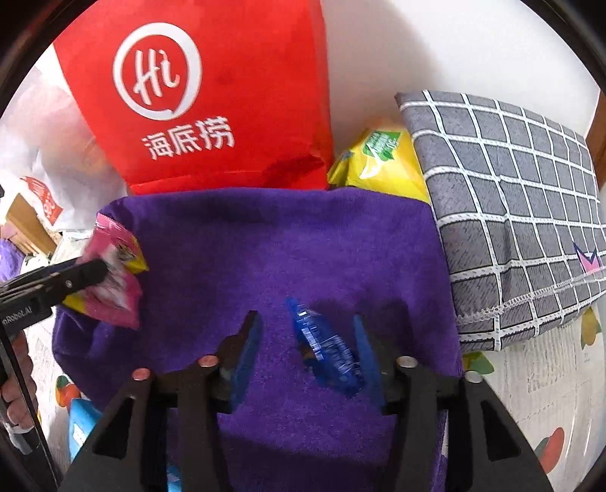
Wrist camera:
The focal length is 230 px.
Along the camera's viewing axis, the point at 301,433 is 11.5 centimeters out.
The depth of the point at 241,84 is 11.3 centimeters.
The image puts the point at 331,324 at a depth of 15.0 centimeters.
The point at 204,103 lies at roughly 12.3 centimeters from the camera.
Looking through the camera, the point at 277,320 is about 15.6 centimeters away.
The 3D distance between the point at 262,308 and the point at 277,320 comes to 1.5 centimeters.
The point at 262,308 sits 16.2 centimeters from the camera.
